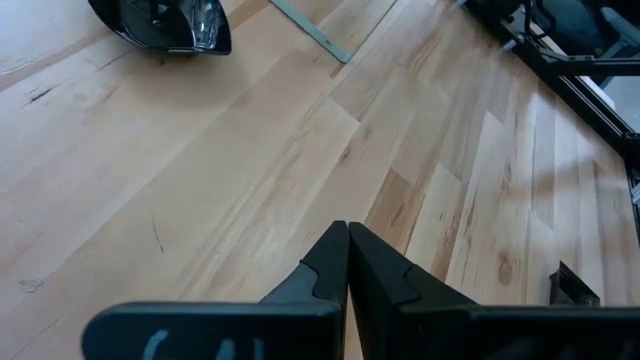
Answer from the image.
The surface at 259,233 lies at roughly 0.210m from the camera.
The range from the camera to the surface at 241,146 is 0.228m.
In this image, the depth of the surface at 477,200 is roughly 0.331m.
